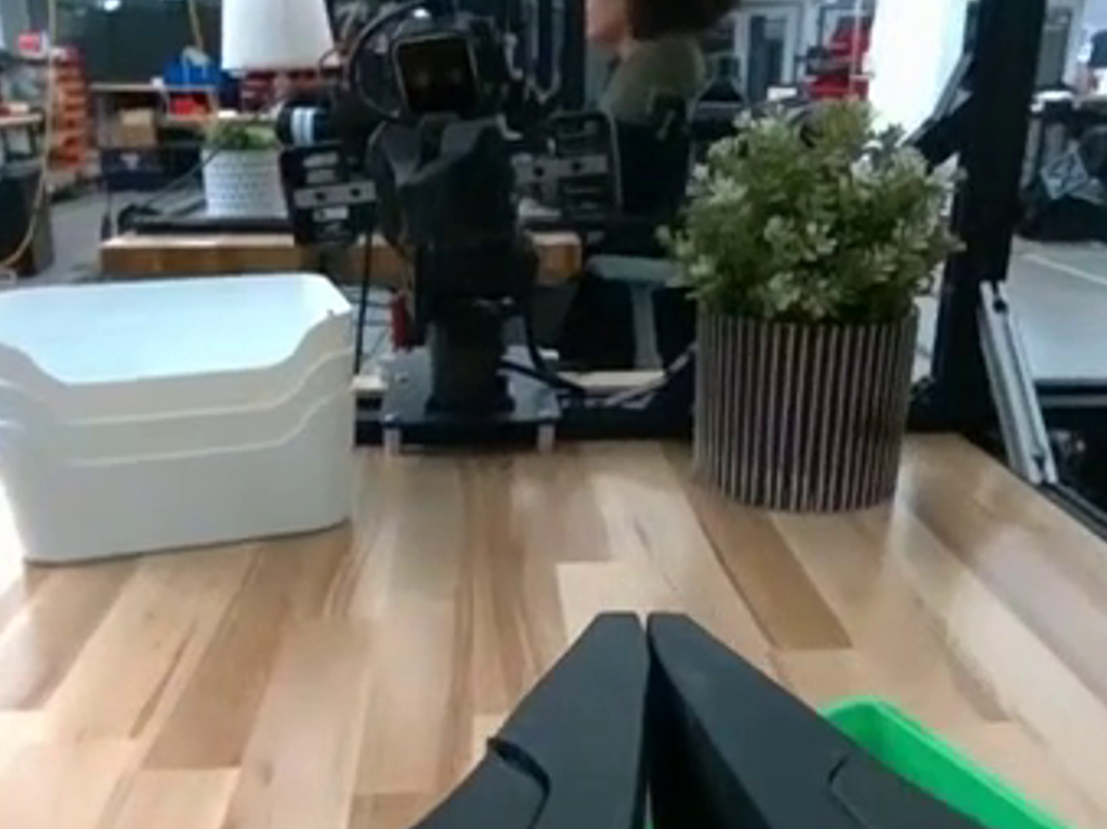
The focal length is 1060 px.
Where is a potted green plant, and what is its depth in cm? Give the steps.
Pixel: (811, 243)
Edges: (797, 116), (846, 508)
Size in the image = √((846 − 797)² + (508 − 116)²) = 395 px
Actual size ≈ 23.6 cm
Depth = focal length × actual size / size in the image = 1060 × 23.6 / 395 = 63.3 cm
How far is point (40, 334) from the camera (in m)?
0.583
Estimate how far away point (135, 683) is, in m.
0.464
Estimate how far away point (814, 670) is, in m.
0.478
